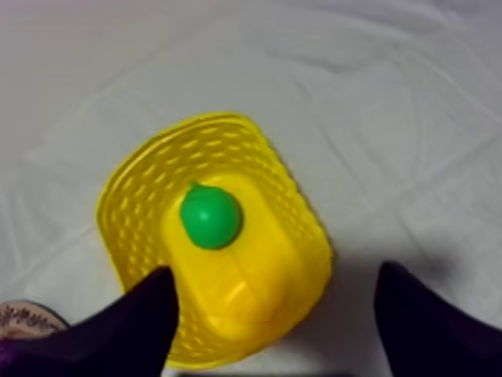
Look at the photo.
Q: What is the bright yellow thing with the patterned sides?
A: It is a plastic basket.
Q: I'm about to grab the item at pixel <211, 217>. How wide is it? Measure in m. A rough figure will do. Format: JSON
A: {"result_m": 0.07}
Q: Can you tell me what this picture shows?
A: A yellow plastic basket with a round green object inside sits on a white cloth, with dark gripper fingers at the bottom and part of a patterned item at the lower left.
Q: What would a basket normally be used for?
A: A basket is normally used for holding or carrying things.
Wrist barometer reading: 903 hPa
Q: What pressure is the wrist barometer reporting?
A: 903 hPa
